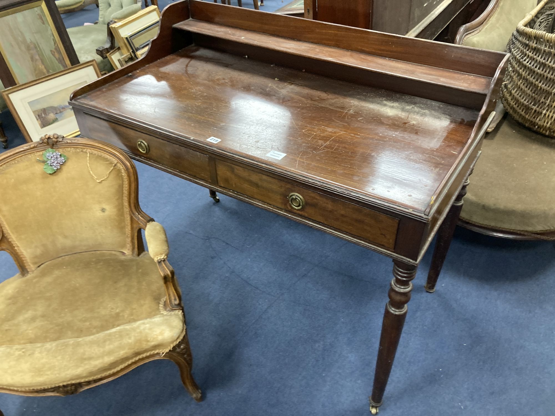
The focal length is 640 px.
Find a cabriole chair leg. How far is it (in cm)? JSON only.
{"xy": [184, 367], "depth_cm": 196.7}
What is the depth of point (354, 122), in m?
1.805
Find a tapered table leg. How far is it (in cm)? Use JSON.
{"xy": [445, 240], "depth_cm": 220.5}
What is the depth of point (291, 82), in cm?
201.3
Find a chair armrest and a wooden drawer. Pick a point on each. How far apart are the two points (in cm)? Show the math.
Chair armrest: at (162, 262), depth ≈ 186.0 cm
Wooden drawer: at (312, 205), depth ≈ 167.7 cm
Gap in the image plane ≈ 46.1 cm
Depth gap = 186.0 - 167.7 = 18.3 cm
Total distance = sqrt(gap in the image plane^2 + depth gap^2) = sqrt(46.1^2 + 18.3^2) = 49.6 cm
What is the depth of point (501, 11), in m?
2.607
